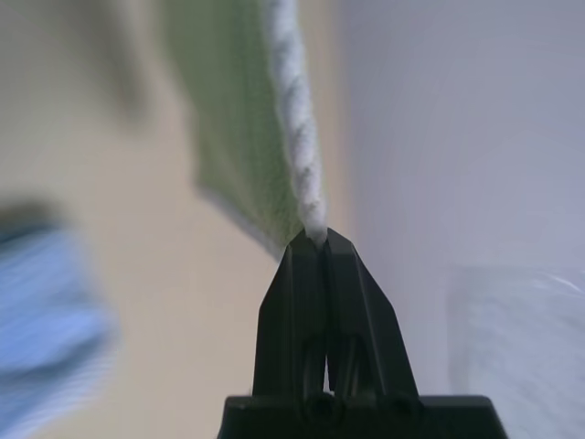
Depth check: which is nearer the camera, the spot at pixel (x=49, y=326) or the spot at pixel (x=145, y=280)? Answer in a sentence. That would be the spot at pixel (x=49, y=326).
From where the camera sits, does the spot at pixel (x=132, y=80) lie nearer than the spot at pixel (x=15, y=157)? no
Distance, the spot at pixel (x=132, y=80) to the spot at pixel (x=126, y=49)? Tell me briefly. Around 23 mm, point to point.
depth check: the spot at pixel (x=202, y=331) beyond the spot at pixel (x=126, y=49)? yes
Distance of the spot at pixel (x=15, y=157) relative to the spot at pixel (x=145, y=280)? Tell me briefly. Estimated: 134 mm.
Please verify whether the lens is less than 200 mm from the spot at pixel (x=162, y=335). no
I want to know how far the spot at pixel (x=202, y=331) is from the spot at pixel (x=162, y=335). Tell me briefly. Roughly 50 mm.
